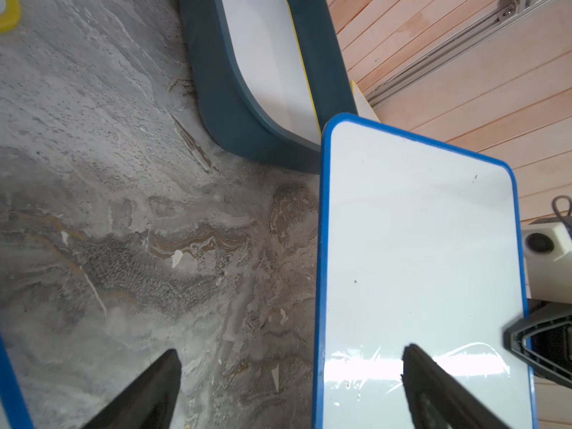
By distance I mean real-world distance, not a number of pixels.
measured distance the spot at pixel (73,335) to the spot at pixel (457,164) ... 11 inches.
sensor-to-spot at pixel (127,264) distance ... 6 inches.
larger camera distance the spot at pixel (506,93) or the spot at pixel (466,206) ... The spot at pixel (506,93).
